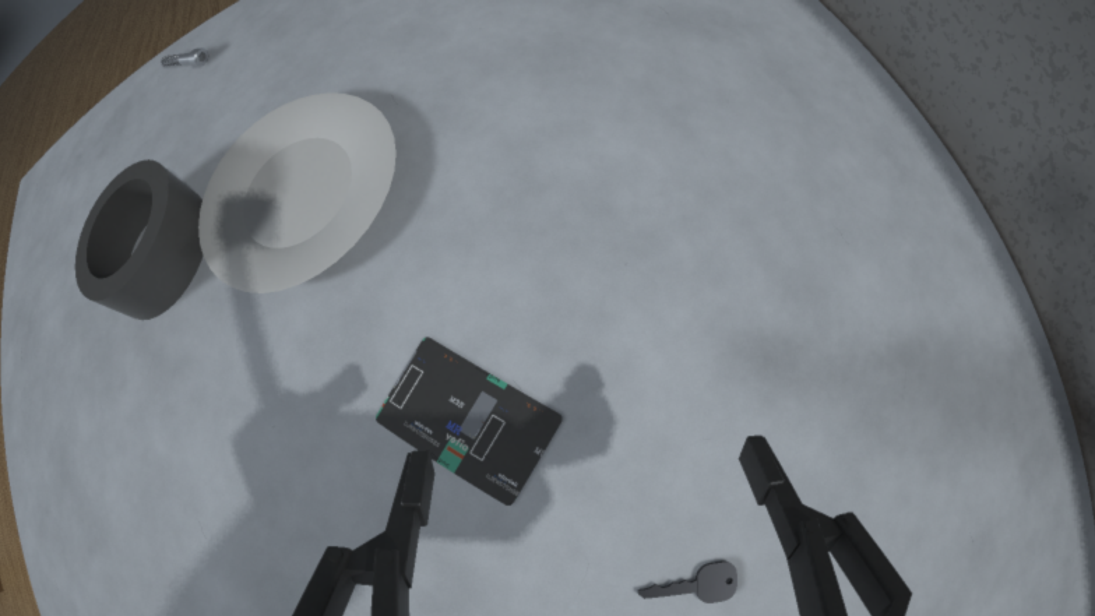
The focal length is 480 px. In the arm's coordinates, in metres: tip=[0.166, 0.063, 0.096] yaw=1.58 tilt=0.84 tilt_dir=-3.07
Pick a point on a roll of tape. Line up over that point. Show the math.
Roll of tape: pixel (158, 250)
Spot straight below the gripper: (582, 456)
Gap right in the picture ≈ -0.258 m
Gap up in the picture ≈ 0.118 m
Picture right, in the arm's axes = (cos(yaw), sin(yaw)) = (cos(1.58), sin(1.58)) = (-0.009, 1.000)
Picture up, in the arm's axes = (-sin(yaw), cos(yaw)) = (-1.000, -0.009)
Move = gap right × picture right + gap up × picture up = -0.258 × (-0.009, 1.000) + 0.118 × (-1.000, -0.009) = (-0.116, -0.259) m
Goal = tip + move = (0.166, 0.063) + (-0.116, -0.259) = (0.050, -0.196) m
Distance to move = √((-0.116)² + (-0.259)²) = 0.284 m
Lined up before the move (within 0.02 m)? 0.284 ≥ 0.02, so no
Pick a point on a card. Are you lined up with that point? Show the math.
Card: pixel (468, 421)
Spot straight below the gripper: (582, 456)
Gap right in the picture ≈ -0.058 m
Gap up in the picture ≈ 0.020 m
Picture right, in the arm's axes = (cos(yaw), sin(yaw)) = (cos(1.58), sin(1.58)) = (-0.009, 1.000)
Picture up, in the arm's axes = (-sin(yaw), cos(yaw)) = (-1.000, -0.009)
Move = gap right × picture right + gap up × picture up = -0.058 × (-0.009, 1.000) + 0.020 × (-1.000, -0.009) = (-0.019, -0.058) m
Goal = tip + move = (0.166, 0.063) + (-0.019, -0.058) = (0.147, 0.005) m
Distance to move = √((-0.019)² + (-0.058)²) = 0.061 m
Lined up (within 0.02 m)? 0.061 ≥ 0.02, so no
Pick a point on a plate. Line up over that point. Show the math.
Plate: pixel (296, 192)
Spot straight below the gripper: (582, 456)
Gap right in the picture ≈ -0.176 m
Gap up in the picture ≈ 0.167 m
Picture right, in the arm's axes = (cos(yaw), sin(yaw)) = (cos(1.58), sin(1.58)) = (-0.009, 1.000)
Picture up, in the arm's axes = (-sin(yaw), cos(yaw)) = (-1.000, -0.009)
Move = gap right × picture right + gap up × picture up = -0.176 × (-0.009, 1.000) + 0.167 × (-1.000, -0.009) = (-0.165, -0.178) m
Goal = tip + move = (0.166, 0.063) + (-0.165, -0.178) = (0.001, -0.115) m
Distance to move = √((-0.165)² + (-0.178)²) = 0.243 m
Lined up before the move (within 0.02 m)? 0.243 ≥ 0.02, so no
